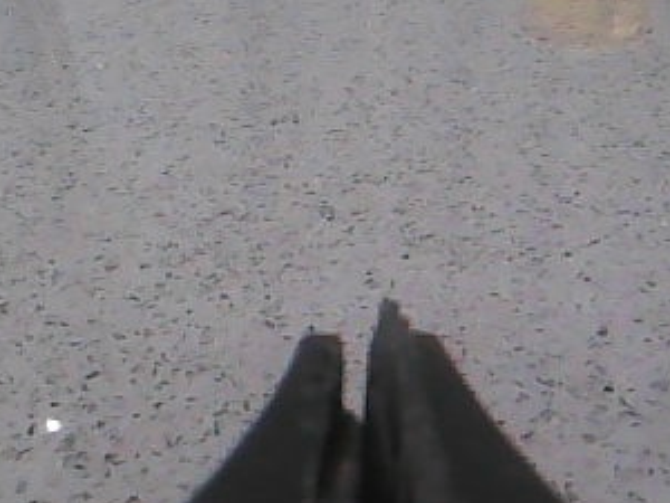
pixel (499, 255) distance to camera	0.277m
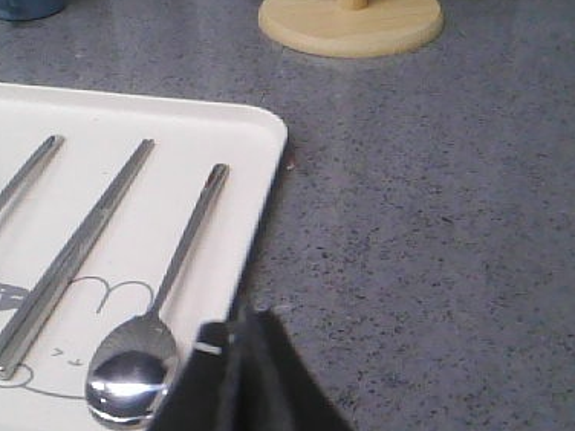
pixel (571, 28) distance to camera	0.603m
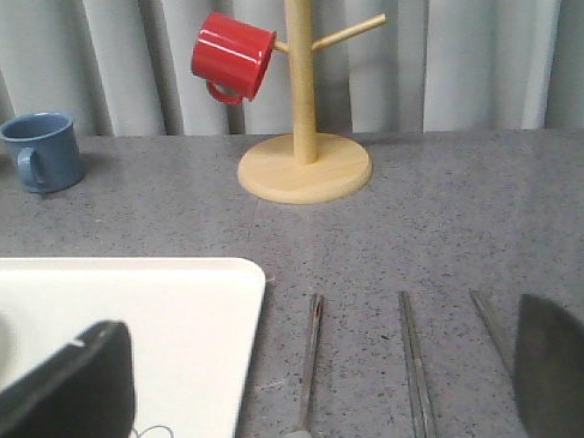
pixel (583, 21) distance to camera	0.657m
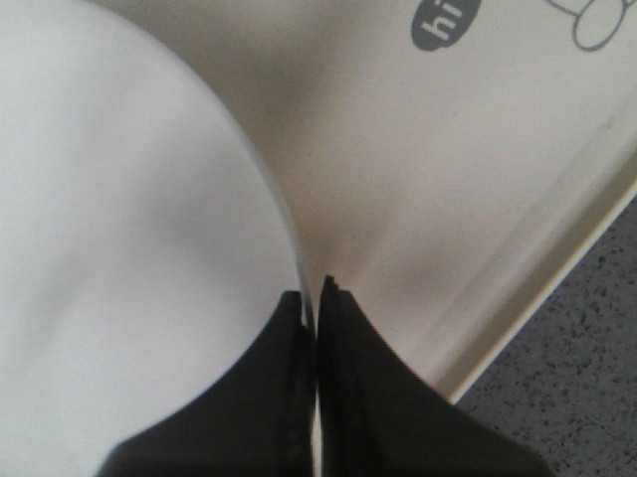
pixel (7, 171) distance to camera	0.182m
